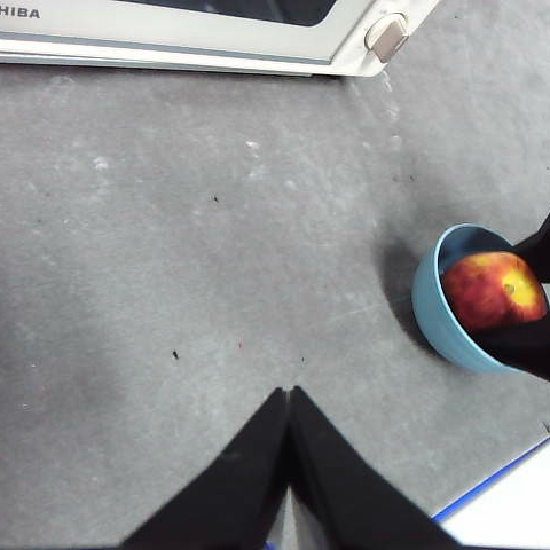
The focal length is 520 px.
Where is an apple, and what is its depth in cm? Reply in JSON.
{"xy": [493, 291], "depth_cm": 37.4}
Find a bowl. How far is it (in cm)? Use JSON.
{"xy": [465, 240], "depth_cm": 42.9}
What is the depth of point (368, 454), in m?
0.352
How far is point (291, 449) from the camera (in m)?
0.107
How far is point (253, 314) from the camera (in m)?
0.356
